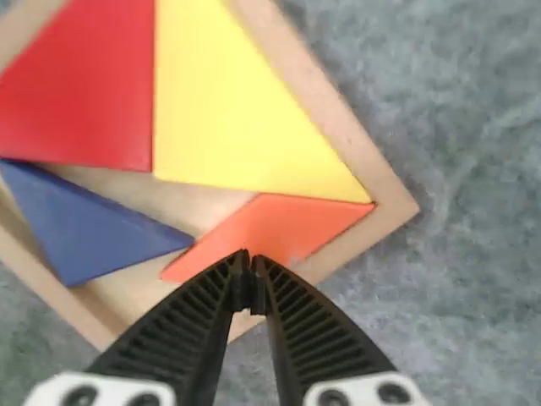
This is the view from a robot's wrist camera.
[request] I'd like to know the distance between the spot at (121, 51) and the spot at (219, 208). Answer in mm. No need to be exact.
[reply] About 55 millimetres, straight-line.
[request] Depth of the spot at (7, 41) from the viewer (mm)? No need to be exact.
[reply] 108 millimetres, roughly.
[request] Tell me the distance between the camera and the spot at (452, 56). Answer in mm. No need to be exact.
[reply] The camera is 113 millimetres from the spot at (452, 56).
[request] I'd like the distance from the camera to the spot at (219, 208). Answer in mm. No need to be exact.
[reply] Maybe 129 millimetres.
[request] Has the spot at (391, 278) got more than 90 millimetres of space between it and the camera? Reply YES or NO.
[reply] YES
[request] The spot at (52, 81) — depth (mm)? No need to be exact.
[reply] The depth is 111 millimetres.
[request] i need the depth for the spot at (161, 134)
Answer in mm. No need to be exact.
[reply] Close to 116 millimetres.
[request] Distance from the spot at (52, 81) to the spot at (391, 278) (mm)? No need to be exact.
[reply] The distance is about 125 millimetres.
